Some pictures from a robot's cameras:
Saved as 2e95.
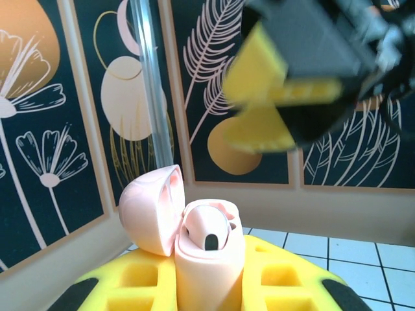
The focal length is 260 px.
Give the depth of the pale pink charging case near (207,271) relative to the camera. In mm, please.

Close to 65 mm.

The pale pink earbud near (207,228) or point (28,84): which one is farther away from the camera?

Point (28,84) is more distant.

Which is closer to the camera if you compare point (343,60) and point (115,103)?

Point (343,60) is closest.

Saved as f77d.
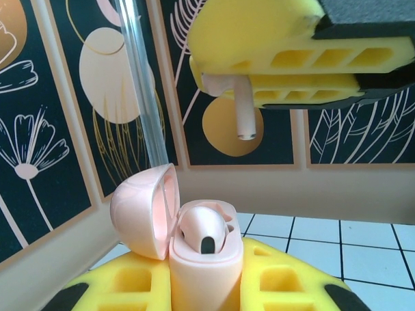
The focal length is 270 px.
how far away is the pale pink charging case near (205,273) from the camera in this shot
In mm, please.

Looks like 63 mm.

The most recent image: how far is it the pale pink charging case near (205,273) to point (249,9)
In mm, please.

68 mm or so.

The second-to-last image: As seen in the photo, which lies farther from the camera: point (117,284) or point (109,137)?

Looks like point (109,137).

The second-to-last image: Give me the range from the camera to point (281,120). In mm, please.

The camera is 224 mm from point (281,120).

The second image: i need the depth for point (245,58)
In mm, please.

76 mm or so.

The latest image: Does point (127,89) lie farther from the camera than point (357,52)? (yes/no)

Yes.

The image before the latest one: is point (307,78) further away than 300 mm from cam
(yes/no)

No.

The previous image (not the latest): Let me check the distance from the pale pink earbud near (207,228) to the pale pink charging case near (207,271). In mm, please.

approx 12 mm

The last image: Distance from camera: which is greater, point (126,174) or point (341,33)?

Point (126,174), I'd say.

